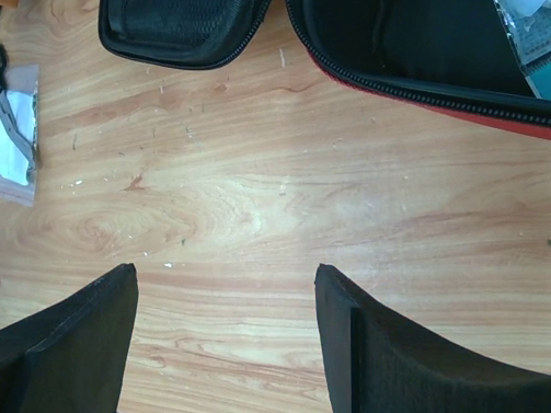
1. For this image, determine the depth of the surface at 416,327. Measure in centimetres. Digits only.
9
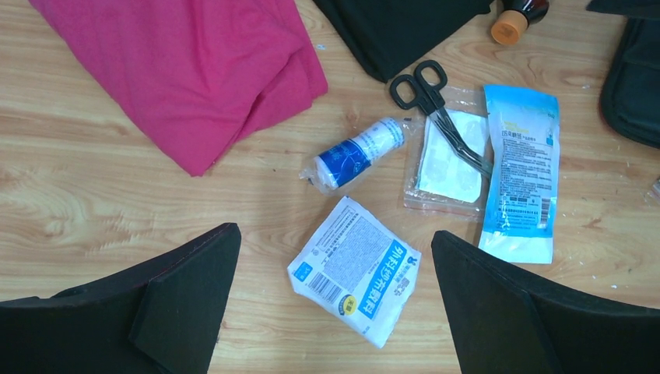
2. For this image, determine the depth of the surface at 546,342. Measure in centimetres. Digits only.
7
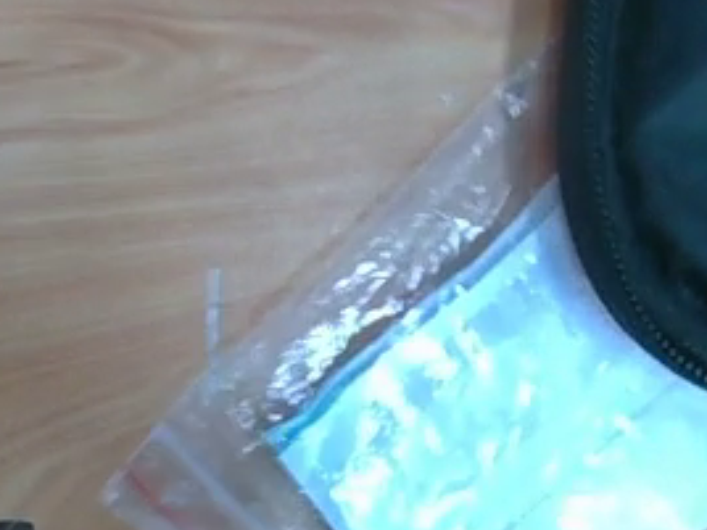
3. For this image, determine the depth of the surface at 555,67. Measure in centimetres. Digits only.
19
